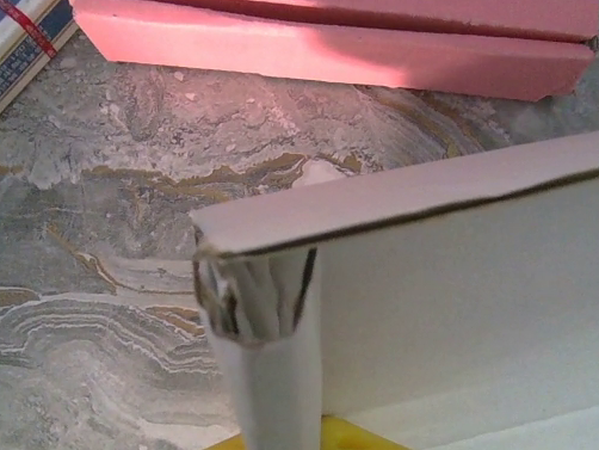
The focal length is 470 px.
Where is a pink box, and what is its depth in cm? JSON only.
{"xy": [500, 41], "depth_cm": 11.6}
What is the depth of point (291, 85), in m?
0.139
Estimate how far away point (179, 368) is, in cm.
13.3
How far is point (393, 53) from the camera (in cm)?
11.8
